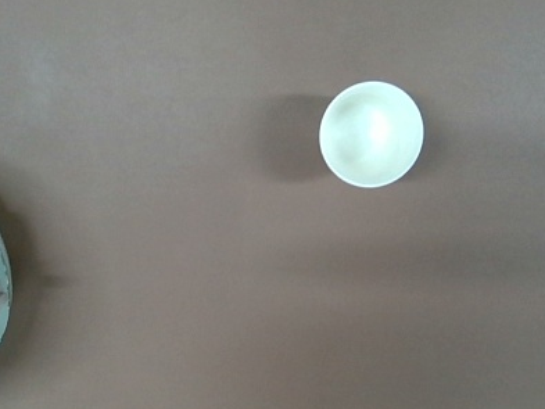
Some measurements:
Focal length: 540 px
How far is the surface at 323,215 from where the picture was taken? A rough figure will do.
50 cm
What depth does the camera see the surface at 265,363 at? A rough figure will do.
52 cm
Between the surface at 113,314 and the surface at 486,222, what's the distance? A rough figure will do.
36 cm
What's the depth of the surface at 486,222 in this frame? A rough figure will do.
50 cm
